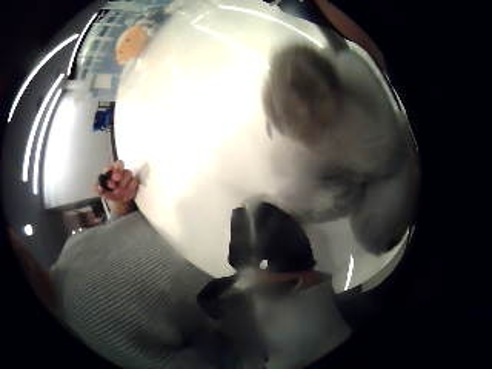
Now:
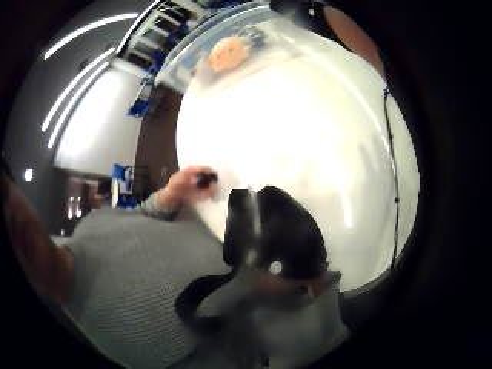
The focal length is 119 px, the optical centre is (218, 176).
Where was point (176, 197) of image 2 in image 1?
[118, 203]
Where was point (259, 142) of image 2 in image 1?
[154, 121]
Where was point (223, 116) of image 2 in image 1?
[134, 107]
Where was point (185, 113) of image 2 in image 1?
[116, 116]
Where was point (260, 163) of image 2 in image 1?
[158, 146]
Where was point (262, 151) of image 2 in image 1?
[157, 131]
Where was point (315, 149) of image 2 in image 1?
[201, 101]
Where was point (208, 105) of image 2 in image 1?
[126, 101]
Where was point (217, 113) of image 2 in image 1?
[131, 106]
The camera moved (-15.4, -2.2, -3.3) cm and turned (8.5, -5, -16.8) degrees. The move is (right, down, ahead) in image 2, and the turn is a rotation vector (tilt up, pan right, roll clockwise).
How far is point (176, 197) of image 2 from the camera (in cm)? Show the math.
Match in image 1: (118, 203)
Lens distortion: too large to triangulate
Depth ≈ 31.5 cm
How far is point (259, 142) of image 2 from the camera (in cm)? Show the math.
Match in image 1: (154, 121)
Lens distortion: too large to triangulate
Depth ≈ 24.1 cm
